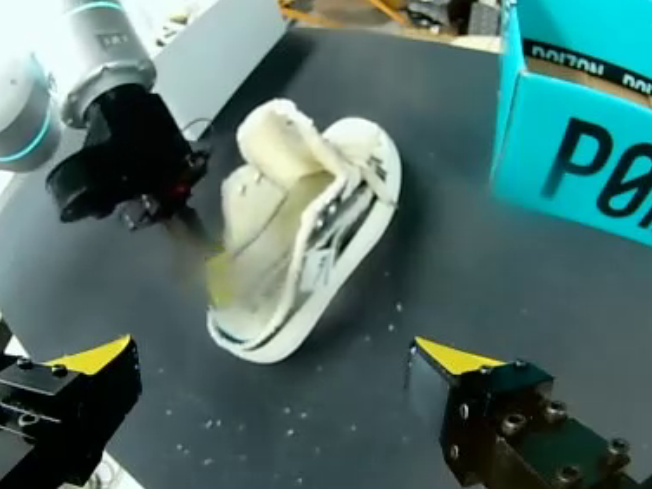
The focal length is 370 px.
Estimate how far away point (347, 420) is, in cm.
25.9
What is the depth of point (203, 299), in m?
0.36
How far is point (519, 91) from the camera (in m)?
0.21
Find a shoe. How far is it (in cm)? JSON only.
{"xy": [340, 200], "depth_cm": 28.5}
